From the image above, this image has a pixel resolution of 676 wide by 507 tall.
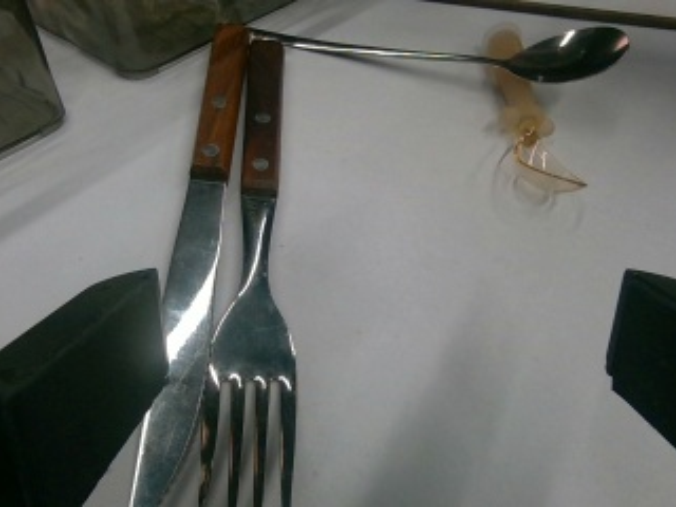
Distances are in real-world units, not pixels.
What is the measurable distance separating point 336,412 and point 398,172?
0.337 ft

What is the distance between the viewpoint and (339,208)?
171mm

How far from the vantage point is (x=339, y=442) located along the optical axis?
0.120 meters

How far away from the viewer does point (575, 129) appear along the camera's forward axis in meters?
0.228

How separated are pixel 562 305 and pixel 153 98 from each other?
0.181 metres

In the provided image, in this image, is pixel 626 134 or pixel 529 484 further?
pixel 626 134

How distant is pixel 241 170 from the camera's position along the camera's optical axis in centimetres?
16.4

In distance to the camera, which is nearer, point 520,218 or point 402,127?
point 520,218

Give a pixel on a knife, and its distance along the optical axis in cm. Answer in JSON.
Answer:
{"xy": [189, 275], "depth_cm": 13.9}

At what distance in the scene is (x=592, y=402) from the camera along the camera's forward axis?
138mm

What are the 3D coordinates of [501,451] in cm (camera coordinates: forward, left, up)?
(12.5, -4.5, -5.4)

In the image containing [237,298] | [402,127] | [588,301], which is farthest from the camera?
[402,127]

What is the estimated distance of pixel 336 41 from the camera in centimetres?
24.6

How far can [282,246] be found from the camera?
15.6 cm

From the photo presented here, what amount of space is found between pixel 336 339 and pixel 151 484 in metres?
0.060

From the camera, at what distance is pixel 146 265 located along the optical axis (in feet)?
0.472

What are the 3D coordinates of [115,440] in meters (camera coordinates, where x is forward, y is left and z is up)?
(0.070, 0.034, -0.029)

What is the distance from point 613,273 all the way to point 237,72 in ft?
0.562
